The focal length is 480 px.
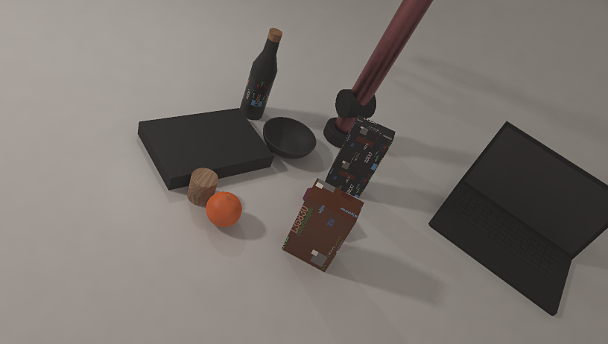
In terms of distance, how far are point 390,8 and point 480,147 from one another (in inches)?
33.29

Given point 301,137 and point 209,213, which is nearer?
point 209,213

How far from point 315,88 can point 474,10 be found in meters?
1.36

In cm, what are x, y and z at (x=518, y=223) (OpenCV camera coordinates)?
(54.4, 13.1, 120.8)

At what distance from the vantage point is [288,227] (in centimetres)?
97.1

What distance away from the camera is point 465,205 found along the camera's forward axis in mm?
1188

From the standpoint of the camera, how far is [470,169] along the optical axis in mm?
1230

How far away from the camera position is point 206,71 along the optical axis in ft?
4.14

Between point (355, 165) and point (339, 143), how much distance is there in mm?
164

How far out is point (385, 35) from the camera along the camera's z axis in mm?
1013

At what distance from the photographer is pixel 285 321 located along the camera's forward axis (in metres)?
0.82

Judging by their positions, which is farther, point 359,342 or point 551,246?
point 551,246

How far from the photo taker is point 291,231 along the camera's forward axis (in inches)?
34.85

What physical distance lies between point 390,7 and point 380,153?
1.21 meters

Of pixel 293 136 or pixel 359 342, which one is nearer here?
pixel 359 342

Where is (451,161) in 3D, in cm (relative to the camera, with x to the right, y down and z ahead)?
(41.1, -3.0, 133.3)

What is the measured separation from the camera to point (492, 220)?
1181mm
